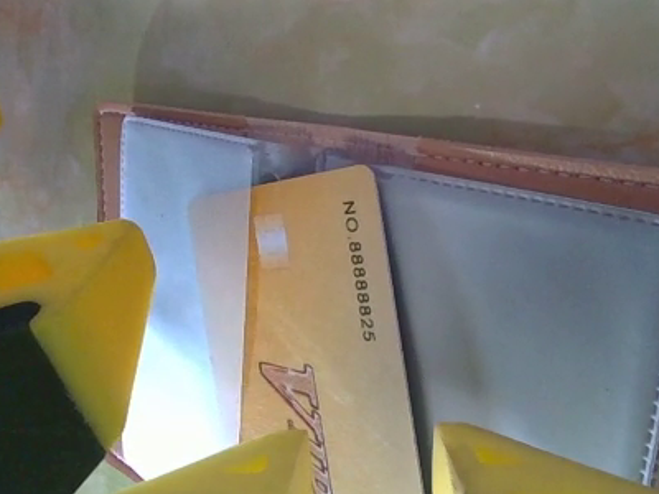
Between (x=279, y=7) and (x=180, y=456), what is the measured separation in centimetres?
11.3

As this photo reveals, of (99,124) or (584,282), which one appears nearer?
(584,282)

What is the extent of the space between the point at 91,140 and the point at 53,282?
0.090 metres

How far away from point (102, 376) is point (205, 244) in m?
0.040

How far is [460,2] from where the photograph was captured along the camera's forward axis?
104 millimetres

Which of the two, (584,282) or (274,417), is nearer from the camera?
(584,282)

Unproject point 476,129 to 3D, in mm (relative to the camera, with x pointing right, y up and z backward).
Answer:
(25, 20, -105)

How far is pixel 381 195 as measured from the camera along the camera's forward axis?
11.4 cm

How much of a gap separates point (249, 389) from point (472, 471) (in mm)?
75

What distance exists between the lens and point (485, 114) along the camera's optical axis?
10.4 cm

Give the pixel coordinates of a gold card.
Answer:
(322, 335)

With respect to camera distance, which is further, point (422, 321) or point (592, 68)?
point (422, 321)

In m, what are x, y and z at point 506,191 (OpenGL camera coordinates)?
(0.028, 0.009, -0.100)

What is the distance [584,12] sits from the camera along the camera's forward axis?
91 mm

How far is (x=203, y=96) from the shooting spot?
0.151 metres

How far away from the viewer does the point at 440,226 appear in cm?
10.8

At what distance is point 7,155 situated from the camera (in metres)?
0.224

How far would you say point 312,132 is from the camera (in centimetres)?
12.7
